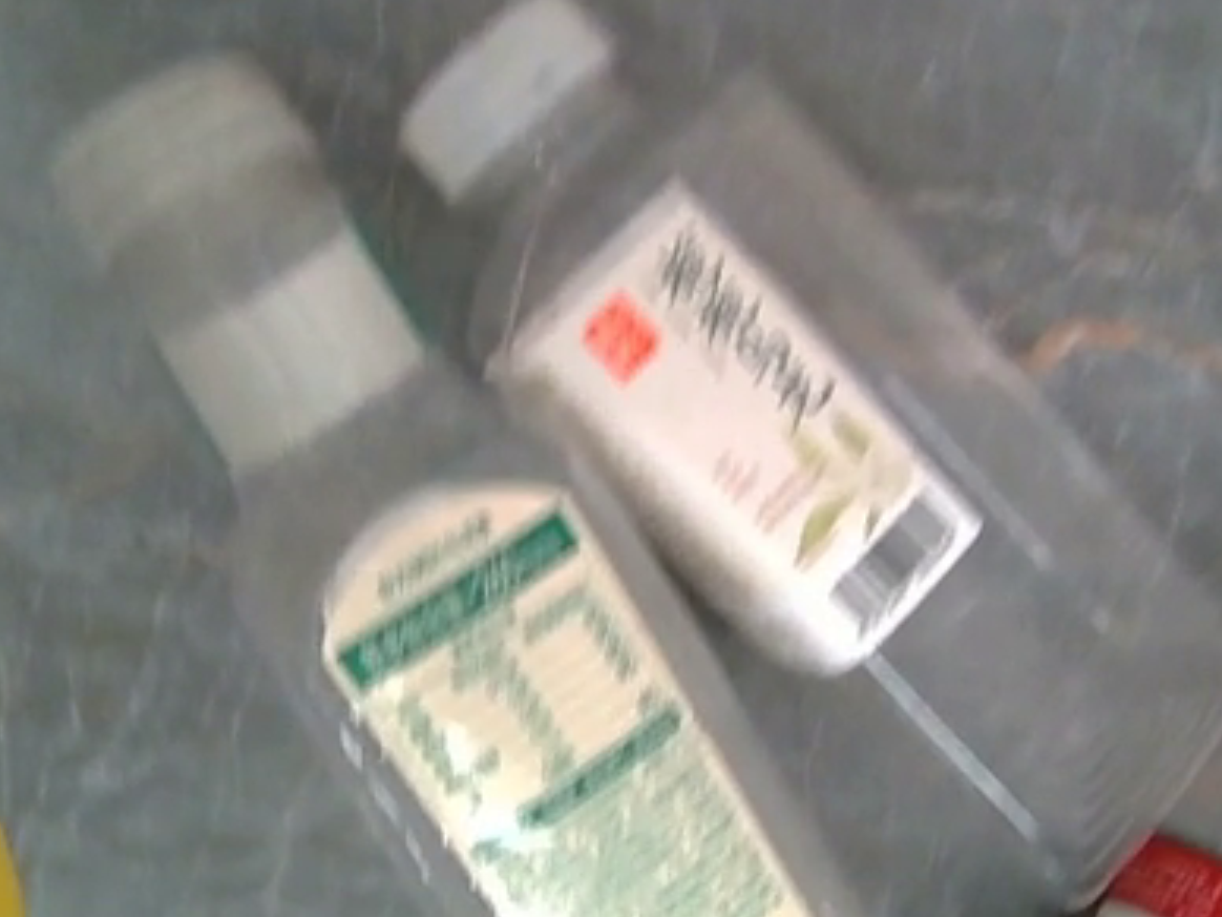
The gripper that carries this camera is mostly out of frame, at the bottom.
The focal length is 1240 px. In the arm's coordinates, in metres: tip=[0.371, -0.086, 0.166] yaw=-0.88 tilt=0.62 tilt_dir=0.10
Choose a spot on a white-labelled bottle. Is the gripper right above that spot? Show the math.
White-labelled bottle: at (703, 307)
Spot straight below the gripper: (407, 697)
Gap right in the picture: about 0.052 m
Gap up in the picture: about 0.060 m
Picture right, in the arm's axes = (cos(yaw), sin(yaw)) = (cos(-0.88), sin(-0.88)) = (0.637, -0.771)
Picture up, in the arm's axes = (-sin(yaw), cos(yaw)) = (0.771, 0.637)
Move = gap right * picture right + gap up * picture up = 0.052 * (0.637, -0.771) + 0.060 * (0.771, 0.637) = (0.079, -0.002) m
New position = tip + move = (0.371, -0.086) + (0.079, -0.002) = (0.450, -0.088) m
Distance to move = sqrt(0.079^2 + (-0.002)^2) = 0.079 m
Lined up (within 0.02 m)? 0.079 >= 0.02, so no
